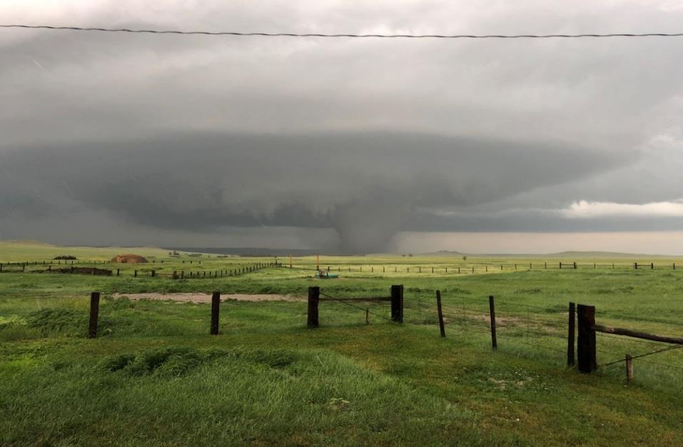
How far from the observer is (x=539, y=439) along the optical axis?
20.8ft

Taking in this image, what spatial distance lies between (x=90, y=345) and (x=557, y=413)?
38.7 ft

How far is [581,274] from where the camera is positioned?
57.3 meters

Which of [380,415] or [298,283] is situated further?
[298,283]

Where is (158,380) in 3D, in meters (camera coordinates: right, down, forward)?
(-3.48, 2.97, 8.42)

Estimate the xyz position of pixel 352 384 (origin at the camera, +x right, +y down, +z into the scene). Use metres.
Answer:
(0.20, 3.03, 8.34)

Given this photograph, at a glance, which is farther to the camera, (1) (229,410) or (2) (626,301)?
(2) (626,301)

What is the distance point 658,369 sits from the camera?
11938 mm

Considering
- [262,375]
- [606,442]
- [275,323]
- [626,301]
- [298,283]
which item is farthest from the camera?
[298,283]

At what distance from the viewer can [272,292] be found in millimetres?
39219

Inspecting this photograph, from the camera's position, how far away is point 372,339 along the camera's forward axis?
44.7 ft

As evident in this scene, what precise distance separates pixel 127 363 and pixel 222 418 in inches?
156

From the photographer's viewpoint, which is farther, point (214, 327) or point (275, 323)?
point (275, 323)

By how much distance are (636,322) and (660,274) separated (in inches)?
1633

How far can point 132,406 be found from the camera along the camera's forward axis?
7062mm

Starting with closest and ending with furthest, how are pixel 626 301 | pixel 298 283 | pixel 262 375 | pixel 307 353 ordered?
1. pixel 262 375
2. pixel 307 353
3. pixel 626 301
4. pixel 298 283

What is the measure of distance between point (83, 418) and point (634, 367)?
12513 mm

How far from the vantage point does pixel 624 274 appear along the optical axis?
186 ft

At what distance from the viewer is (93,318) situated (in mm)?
13992

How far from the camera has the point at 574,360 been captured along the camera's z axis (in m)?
11.2

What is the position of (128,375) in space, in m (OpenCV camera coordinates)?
(-4.23, 3.00, 8.79)

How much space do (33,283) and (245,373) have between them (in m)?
45.3

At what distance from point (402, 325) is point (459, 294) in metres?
23.3
